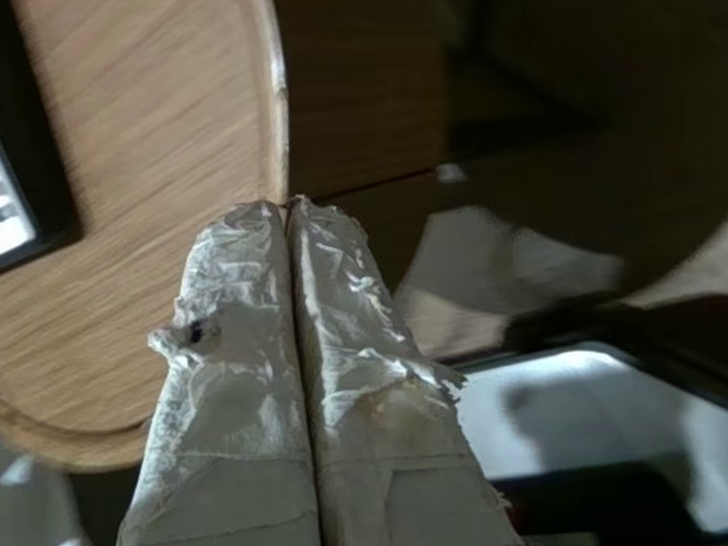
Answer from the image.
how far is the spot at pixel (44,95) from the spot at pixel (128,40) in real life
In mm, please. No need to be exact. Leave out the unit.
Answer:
70
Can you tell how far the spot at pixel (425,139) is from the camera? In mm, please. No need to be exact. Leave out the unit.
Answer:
459
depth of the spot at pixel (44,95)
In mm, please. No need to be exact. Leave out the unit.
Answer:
421
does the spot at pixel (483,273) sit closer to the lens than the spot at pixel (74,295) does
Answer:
no
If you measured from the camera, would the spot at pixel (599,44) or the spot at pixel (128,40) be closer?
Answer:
spot at pixel (128,40)
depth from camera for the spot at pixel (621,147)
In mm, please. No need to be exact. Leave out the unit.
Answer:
901
